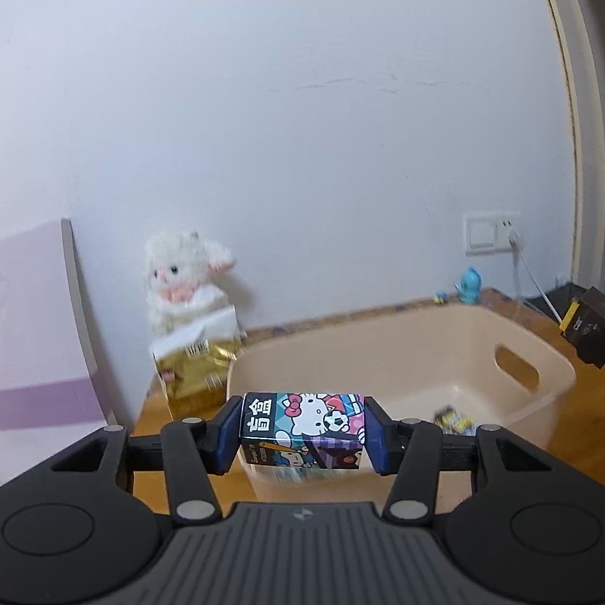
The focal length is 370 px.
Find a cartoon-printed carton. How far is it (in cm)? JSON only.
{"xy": [284, 429], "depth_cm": 13.1}
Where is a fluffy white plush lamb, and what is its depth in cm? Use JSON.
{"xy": [182, 262], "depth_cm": 54.4}
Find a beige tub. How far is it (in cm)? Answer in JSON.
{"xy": [419, 361], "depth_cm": 42.7}
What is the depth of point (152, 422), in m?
0.46
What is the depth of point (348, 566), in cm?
4.6
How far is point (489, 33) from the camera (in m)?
0.55
